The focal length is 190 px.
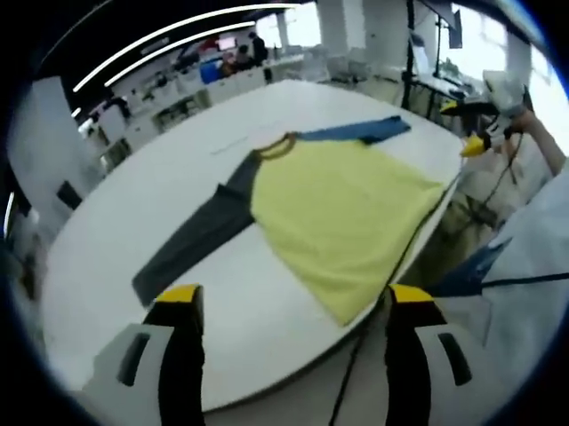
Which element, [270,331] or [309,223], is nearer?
[270,331]

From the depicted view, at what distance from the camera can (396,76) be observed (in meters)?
3.27

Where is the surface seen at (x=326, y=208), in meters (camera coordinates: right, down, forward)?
(0.064, 0.000, 0.350)

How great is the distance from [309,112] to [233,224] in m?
0.54

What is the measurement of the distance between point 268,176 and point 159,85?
6.47 meters

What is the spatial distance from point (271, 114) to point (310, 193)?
1.553 feet

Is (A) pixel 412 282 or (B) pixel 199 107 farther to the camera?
(B) pixel 199 107

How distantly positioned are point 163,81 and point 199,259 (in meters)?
6.57

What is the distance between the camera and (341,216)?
33.4 centimetres

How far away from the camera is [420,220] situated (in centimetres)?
29.7

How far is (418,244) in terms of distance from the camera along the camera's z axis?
0.27m

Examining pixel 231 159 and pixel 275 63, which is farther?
pixel 275 63

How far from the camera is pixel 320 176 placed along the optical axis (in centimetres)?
40.9

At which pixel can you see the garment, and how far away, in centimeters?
(337, 208), 34.7 centimeters

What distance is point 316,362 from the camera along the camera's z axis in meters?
0.19

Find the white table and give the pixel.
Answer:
[107, 222]

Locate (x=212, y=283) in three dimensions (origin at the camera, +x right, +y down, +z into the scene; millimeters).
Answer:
(-136, 128, 281)

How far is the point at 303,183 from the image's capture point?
0.40 metres

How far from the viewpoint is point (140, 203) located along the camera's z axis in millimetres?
456
